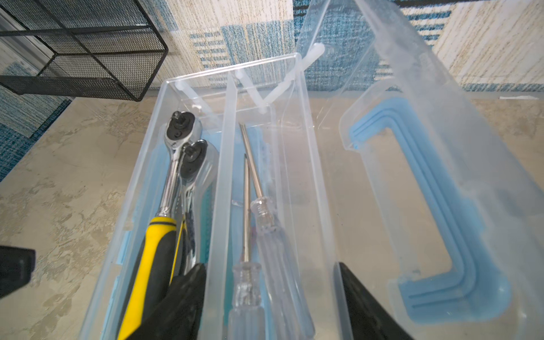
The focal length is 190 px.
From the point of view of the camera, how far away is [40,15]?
1.264 ft

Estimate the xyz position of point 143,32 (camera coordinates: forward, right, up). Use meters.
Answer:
(0.339, -0.223, 0.225)

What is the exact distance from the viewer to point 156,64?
0.348 meters

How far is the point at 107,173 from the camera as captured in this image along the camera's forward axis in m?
0.360

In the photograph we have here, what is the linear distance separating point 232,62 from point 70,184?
38.1 centimetres

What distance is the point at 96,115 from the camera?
17.98 inches

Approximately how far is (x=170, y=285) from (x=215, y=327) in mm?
41

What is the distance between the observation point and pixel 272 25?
12.40 inches

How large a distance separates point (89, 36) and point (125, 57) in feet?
0.283

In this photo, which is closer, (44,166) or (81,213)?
(81,213)

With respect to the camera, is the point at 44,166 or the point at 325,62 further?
the point at 44,166

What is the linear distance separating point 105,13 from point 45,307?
454 millimetres

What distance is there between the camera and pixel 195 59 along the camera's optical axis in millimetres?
396

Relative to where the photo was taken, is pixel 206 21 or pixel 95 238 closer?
pixel 95 238

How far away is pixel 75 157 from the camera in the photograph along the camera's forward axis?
1.307 feet

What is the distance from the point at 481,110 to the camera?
0.921 ft

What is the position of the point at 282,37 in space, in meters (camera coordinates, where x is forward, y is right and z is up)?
(0.326, 0.023, 0.207)

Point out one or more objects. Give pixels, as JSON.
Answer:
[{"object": "blue handle", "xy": [441, 206]}, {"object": "black wire-mesh rack", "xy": [88, 58]}]
